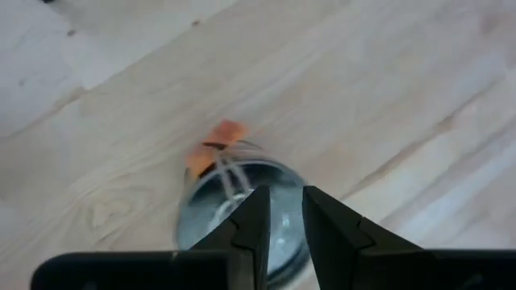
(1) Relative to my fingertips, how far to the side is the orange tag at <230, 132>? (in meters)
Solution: Around 0.034 meters left.
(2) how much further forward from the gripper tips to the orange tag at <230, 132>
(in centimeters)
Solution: About 10.5 centimeters, forward only.
